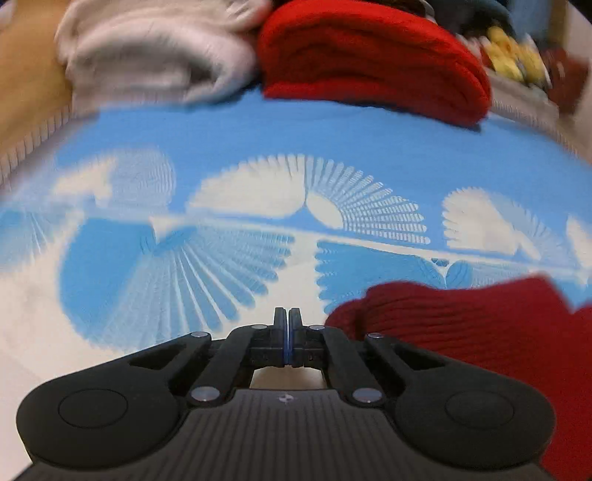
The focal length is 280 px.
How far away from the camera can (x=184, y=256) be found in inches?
9.32

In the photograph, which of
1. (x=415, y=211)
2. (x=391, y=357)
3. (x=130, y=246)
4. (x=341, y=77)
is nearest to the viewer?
(x=391, y=357)

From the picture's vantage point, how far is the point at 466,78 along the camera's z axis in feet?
1.260

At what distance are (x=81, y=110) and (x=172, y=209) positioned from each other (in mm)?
556

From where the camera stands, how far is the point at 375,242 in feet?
0.840

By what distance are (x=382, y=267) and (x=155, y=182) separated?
0.922 feet

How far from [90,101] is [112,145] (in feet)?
0.919

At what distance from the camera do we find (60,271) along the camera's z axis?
216 millimetres

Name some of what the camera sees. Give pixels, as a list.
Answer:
- small dark red knit garment (463, 333)

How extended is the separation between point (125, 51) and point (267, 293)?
0.592 metres

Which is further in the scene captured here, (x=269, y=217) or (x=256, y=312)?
(x=269, y=217)

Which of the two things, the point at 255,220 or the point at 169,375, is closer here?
the point at 169,375

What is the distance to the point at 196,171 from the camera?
32.7 cm

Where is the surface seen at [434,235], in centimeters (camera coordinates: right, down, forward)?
(15.8, -1.4, 26.6)

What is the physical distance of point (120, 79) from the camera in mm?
452

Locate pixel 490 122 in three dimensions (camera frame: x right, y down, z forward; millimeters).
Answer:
(563, -350, 550)

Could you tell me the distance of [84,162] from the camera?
14.01 inches

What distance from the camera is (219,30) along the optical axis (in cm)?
41.0
